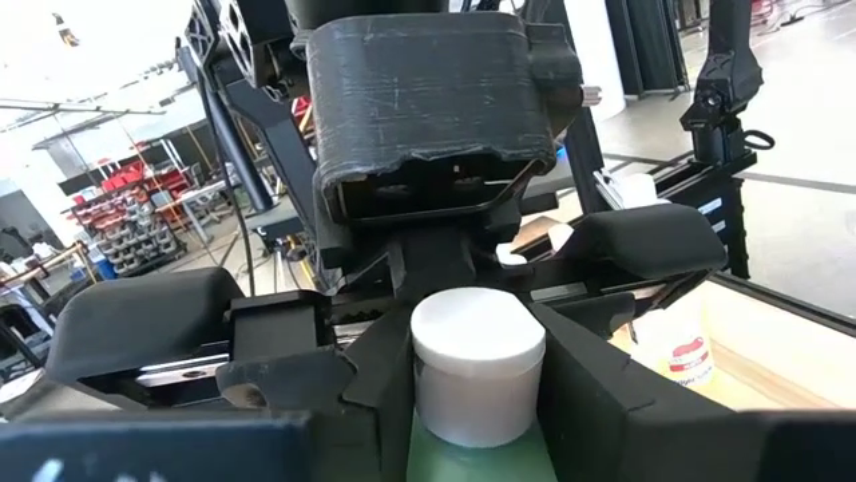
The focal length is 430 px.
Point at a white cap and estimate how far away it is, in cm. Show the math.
Pixel: (476, 330)
Edge pixels: (412, 332), (545, 332)
Size in pixels = 545 - 412 = 133 px
True size ≈ 2.7 cm
Distance from the camera = focal length · true size / size in pixels = 430 · 2.7 / 133 = 8.7 cm
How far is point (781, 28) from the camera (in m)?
4.653
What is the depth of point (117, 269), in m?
4.837
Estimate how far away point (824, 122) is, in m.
2.457
